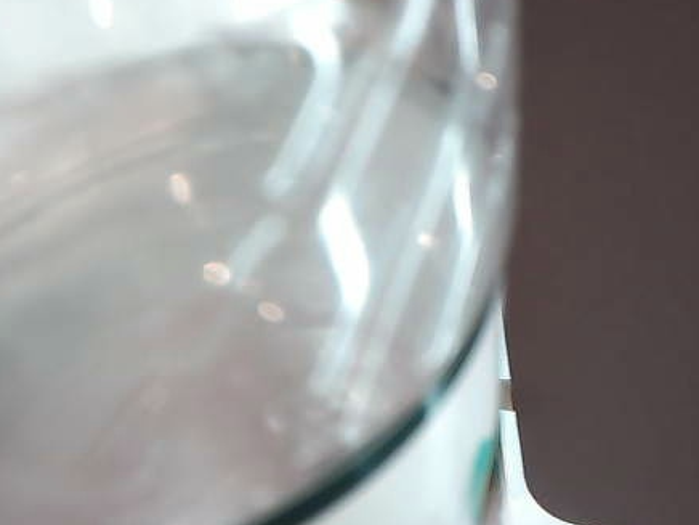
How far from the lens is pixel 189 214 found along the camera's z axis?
0.943 feet

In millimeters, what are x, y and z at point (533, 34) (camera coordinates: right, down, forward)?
(109, -135, 438)

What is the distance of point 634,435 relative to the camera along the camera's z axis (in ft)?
1.606

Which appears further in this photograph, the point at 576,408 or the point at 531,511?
the point at 531,511

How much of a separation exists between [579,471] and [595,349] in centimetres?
10.2

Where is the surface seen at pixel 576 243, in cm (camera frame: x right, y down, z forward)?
(14.5, -1.2, 46.6)

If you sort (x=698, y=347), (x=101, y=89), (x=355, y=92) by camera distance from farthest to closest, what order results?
(x=698, y=347) > (x=355, y=92) > (x=101, y=89)

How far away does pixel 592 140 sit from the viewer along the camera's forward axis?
438mm

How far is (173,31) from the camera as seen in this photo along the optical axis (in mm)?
293

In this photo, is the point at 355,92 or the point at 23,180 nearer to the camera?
the point at 23,180

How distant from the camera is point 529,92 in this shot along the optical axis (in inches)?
17.76

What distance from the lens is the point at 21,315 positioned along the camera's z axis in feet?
0.765

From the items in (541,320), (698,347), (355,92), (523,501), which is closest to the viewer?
(355,92)

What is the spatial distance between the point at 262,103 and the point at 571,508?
39.1cm

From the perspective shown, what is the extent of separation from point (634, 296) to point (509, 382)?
128 mm

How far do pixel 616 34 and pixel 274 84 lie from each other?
0.666ft

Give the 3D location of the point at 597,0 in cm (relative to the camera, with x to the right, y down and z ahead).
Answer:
(13.8, -14.5, 41.1)

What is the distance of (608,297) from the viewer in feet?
1.530

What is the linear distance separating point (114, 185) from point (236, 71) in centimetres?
8.2

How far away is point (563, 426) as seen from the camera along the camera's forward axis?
1.705ft

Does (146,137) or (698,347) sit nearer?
(146,137)

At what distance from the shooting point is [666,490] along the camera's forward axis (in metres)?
0.490

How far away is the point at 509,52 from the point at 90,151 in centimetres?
27.7
